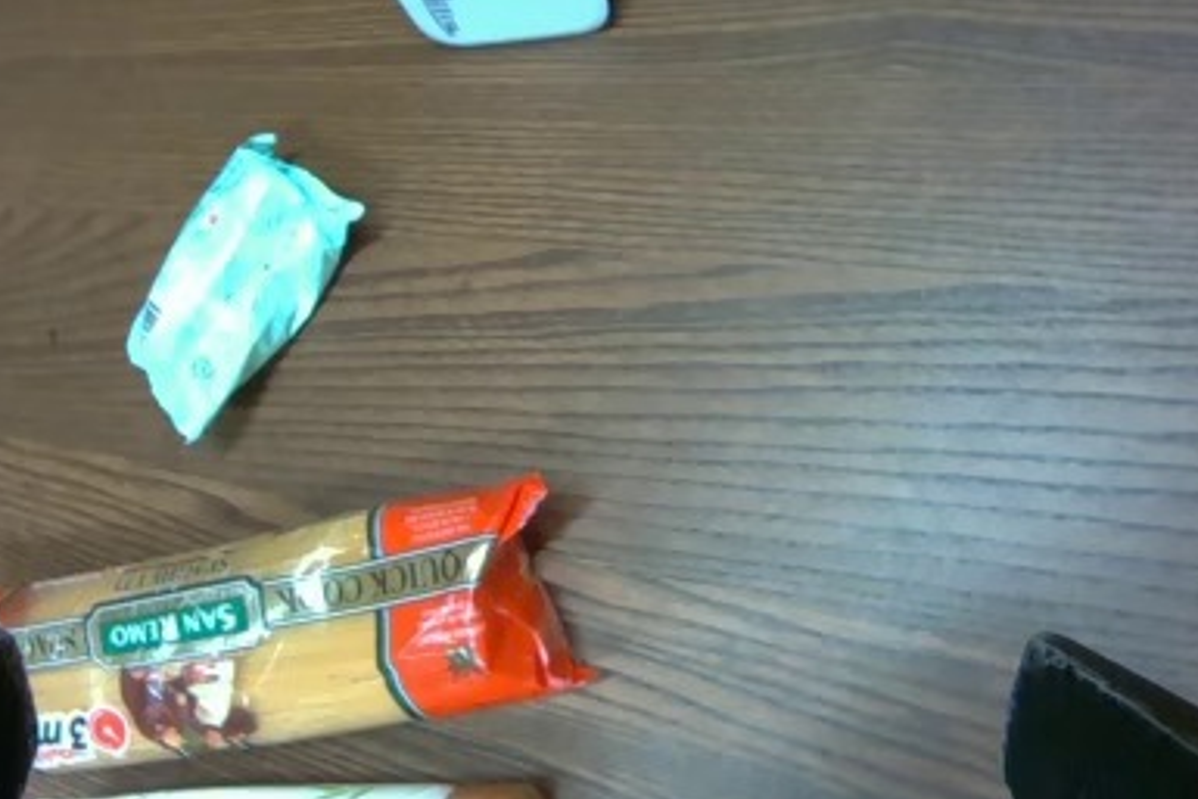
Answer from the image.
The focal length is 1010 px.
As the frame is displayed, does the spaghetti packet seen at [368, 620] sit down or up from the teal packet seen at [250, 265]?
=> down
Is the teal packet seen at [250, 265] more than 5.9 inches wide from edge to edge? Reply YES or NO.
=> NO
camera fixed. does the spaghetti packet seen at [368, 620] move left or right to get centred horizontally?
=> right
